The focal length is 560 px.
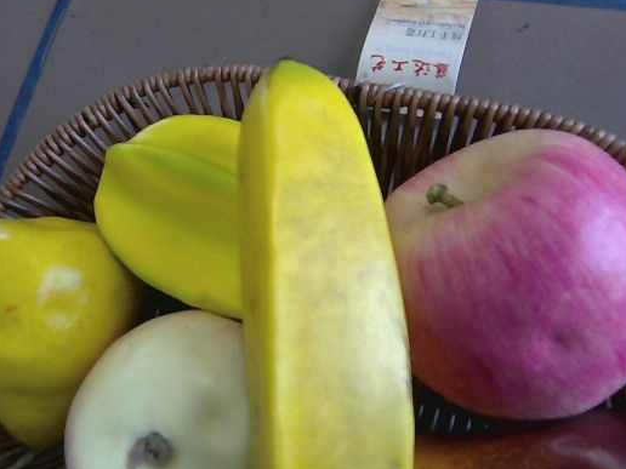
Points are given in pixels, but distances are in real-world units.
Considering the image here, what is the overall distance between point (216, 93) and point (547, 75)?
13.7cm

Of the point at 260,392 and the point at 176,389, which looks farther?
the point at 176,389

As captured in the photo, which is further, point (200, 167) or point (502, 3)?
point (502, 3)

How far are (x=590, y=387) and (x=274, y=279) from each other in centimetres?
8.1

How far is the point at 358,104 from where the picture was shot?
0.208m

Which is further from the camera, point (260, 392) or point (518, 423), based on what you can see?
point (518, 423)

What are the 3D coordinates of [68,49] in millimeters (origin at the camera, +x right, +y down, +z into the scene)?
(-134, -102, 302)

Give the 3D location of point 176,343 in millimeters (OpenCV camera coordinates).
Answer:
(-42, 33, 169)

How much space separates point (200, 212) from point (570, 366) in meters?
0.116

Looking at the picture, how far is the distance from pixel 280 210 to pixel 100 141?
13.2cm

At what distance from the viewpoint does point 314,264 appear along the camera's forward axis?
13.8 centimetres

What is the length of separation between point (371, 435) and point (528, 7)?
0.655ft

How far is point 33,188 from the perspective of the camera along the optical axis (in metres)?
0.239

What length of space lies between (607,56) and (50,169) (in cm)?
23.7

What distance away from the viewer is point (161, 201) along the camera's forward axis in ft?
0.619

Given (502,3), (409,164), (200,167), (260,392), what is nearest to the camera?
(260,392)

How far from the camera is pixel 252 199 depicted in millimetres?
149

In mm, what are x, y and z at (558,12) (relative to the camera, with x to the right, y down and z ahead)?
(104, -94, 242)

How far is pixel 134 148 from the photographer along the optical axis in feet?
0.638

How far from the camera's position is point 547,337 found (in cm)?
13.6

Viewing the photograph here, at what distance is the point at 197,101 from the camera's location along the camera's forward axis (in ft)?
0.754

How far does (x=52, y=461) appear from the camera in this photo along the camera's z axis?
0.745ft

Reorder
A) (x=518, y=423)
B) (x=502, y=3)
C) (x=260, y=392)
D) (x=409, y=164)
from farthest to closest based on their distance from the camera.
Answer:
1. (x=502, y=3)
2. (x=409, y=164)
3. (x=518, y=423)
4. (x=260, y=392)
